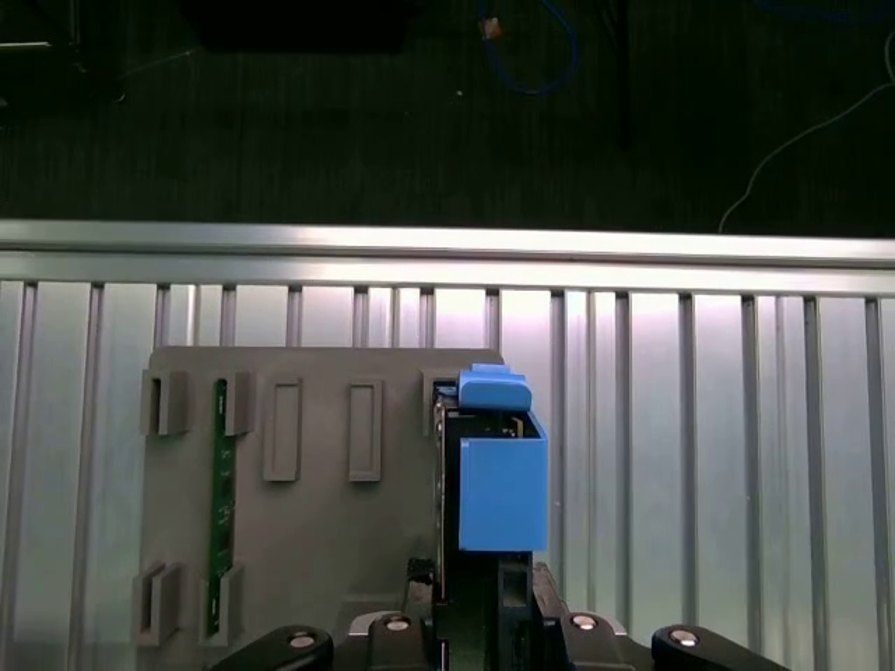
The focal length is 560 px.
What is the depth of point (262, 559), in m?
0.311
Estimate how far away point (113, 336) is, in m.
0.324
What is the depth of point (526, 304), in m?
0.335
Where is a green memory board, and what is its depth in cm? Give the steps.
Position in the image: (221, 443)
Opposite edges: (217, 631), (226, 389)
Size in pixels = √((226 − 217)² + (631 − 389)²) = 242 px
Actual size ≈ 12.9 cm
Depth = focal length × actual size ÷ size in pixels = 560 × 12.9 ÷ 242 = 29.9 cm
